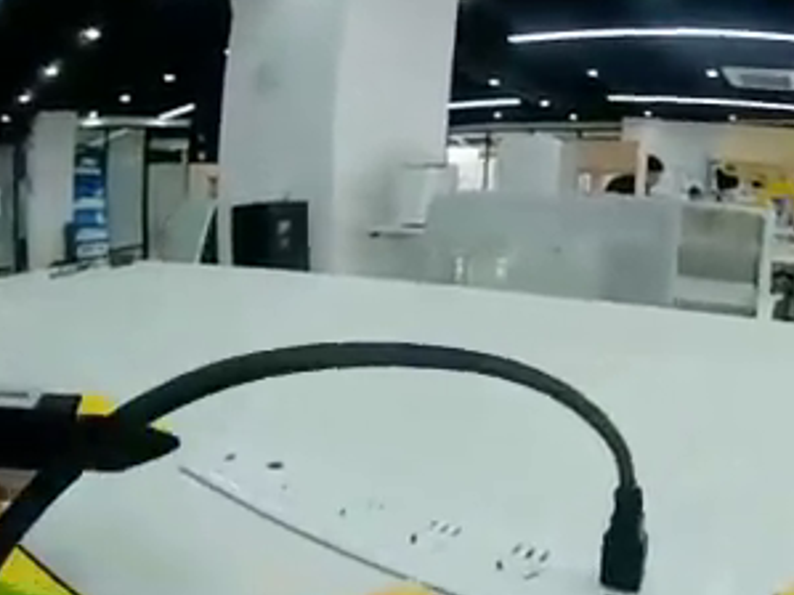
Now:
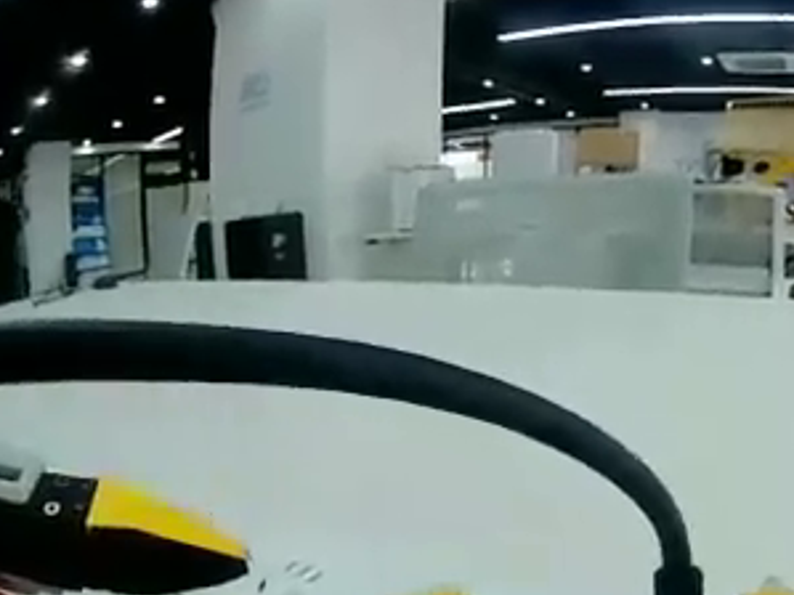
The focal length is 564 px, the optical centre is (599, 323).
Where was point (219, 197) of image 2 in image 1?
[226, 181]
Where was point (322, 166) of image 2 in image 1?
[330, 156]
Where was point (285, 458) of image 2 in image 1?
[333, 424]
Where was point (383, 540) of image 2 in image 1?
[421, 483]
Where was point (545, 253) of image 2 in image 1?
[544, 262]
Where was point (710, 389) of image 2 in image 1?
[675, 389]
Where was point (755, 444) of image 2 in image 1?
[704, 433]
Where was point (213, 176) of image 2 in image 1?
[222, 160]
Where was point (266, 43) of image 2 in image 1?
[282, 33]
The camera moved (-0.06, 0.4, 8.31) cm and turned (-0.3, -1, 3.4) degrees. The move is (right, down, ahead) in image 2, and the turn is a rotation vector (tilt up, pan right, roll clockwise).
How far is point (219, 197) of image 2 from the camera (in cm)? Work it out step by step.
Same point in image 1: (226, 181)
Lens distortion: too large to triangulate
Estimated depth ≈ 255.6 cm
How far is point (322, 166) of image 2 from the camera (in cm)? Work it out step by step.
Same point in image 1: (330, 156)
Lens distortion: too large to triangulate
Estimated depth ≈ 231.8 cm
